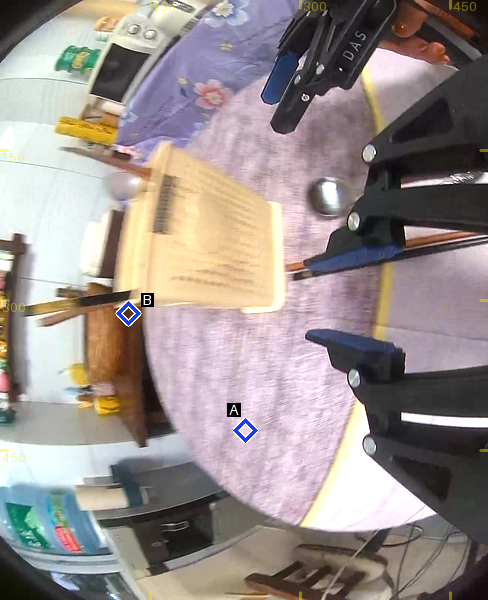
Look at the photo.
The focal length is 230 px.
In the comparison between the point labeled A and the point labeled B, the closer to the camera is the point labeled A.
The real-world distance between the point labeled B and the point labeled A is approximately 58 cm.
